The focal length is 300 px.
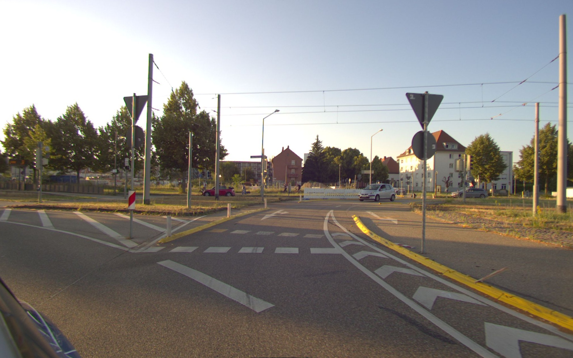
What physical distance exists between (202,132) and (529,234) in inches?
1472

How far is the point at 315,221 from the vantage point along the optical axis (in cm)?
1142

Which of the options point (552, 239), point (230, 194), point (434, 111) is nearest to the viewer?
point (434, 111)

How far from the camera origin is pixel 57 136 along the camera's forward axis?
4414cm

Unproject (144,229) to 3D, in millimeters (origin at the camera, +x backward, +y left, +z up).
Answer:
(-9510, 4392, -1590)

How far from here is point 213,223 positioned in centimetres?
1002

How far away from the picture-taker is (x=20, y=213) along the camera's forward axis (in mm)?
14398

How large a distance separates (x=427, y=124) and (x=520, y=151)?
6121 cm

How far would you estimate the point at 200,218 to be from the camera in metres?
12.0

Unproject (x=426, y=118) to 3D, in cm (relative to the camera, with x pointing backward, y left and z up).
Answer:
(-603, -294, 118)

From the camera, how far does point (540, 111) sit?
34.6 ft

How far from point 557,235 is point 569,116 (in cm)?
872

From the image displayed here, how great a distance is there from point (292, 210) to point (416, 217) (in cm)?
650

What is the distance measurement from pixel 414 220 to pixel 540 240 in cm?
452

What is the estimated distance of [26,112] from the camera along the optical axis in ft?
165

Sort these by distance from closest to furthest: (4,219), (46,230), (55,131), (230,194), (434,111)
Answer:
(434,111)
(46,230)
(4,219)
(230,194)
(55,131)

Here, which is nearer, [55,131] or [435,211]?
[435,211]

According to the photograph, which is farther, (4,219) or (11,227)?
(4,219)

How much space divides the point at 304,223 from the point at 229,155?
116 feet

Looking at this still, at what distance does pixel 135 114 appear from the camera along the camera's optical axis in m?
7.79

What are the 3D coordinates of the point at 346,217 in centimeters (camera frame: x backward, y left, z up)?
(-1261, -274, -161)

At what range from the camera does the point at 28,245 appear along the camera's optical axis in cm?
712

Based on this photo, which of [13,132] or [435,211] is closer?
[435,211]
